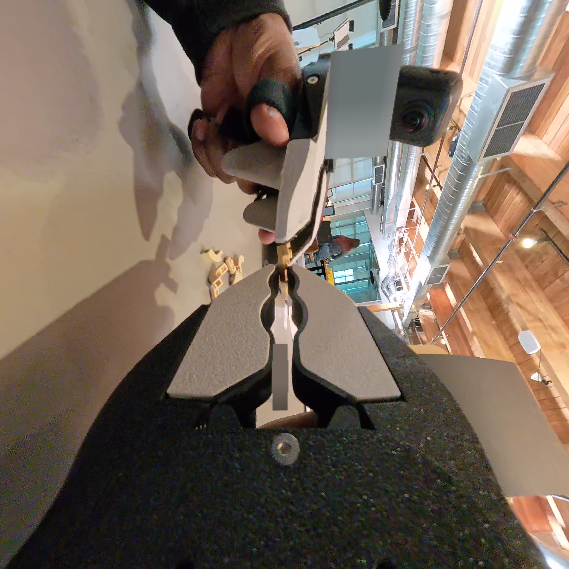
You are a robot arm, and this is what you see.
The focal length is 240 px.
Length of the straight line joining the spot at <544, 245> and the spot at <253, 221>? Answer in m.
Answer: 4.20
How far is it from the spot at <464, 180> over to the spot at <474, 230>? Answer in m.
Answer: 1.20
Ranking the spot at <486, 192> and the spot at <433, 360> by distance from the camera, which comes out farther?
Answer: spot at <486, 192>
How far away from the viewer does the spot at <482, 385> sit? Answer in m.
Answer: 0.61
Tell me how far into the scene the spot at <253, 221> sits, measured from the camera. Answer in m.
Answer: 0.18
